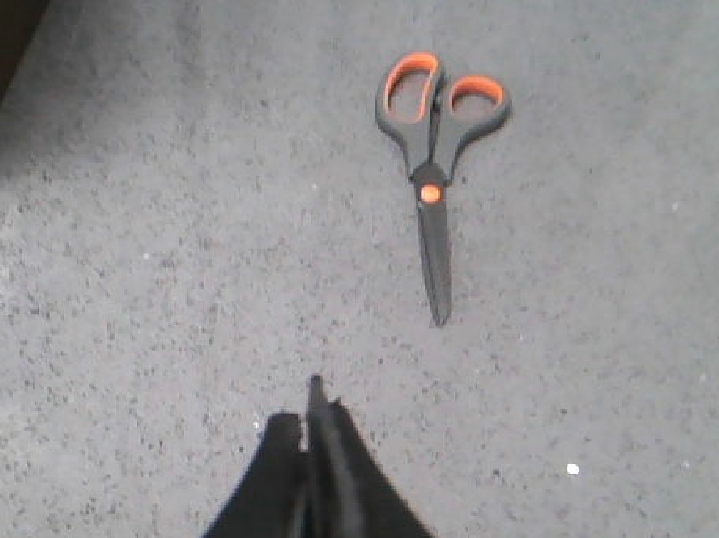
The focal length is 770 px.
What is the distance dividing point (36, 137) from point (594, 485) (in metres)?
0.324

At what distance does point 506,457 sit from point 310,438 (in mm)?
241

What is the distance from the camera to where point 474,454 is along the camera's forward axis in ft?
1.069

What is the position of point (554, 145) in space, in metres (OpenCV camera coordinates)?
(0.112, -0.072, 0.457)

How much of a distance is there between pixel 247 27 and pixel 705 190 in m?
0.291

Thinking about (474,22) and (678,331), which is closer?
(678,331)

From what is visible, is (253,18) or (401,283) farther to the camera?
(253,18)

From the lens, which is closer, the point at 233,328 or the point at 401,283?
the point at 233,328

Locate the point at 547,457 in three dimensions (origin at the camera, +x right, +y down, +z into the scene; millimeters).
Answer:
(77, 78, 330)

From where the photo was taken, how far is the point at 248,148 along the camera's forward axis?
425 millimetres

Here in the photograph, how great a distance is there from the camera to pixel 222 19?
49.8 cm

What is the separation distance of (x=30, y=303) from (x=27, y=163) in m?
0.092

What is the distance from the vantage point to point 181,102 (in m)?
0.441

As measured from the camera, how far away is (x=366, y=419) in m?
0.329

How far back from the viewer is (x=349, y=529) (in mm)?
81

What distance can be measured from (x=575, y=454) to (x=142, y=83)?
0.308 meters

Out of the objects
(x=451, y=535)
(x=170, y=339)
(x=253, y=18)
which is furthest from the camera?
(x=253, y=18)

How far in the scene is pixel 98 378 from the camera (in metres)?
0.323

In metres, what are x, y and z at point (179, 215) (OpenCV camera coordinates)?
(-0.091, -0.027, 0.387)

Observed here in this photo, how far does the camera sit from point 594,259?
403 mm

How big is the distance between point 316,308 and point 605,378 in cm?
13.3

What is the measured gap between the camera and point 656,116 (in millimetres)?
485

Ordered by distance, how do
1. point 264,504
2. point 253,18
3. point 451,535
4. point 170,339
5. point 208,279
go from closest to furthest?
1. point 264,504
2. point 451,535
3. point 170,339
4. point 208,279
5. point 253,18
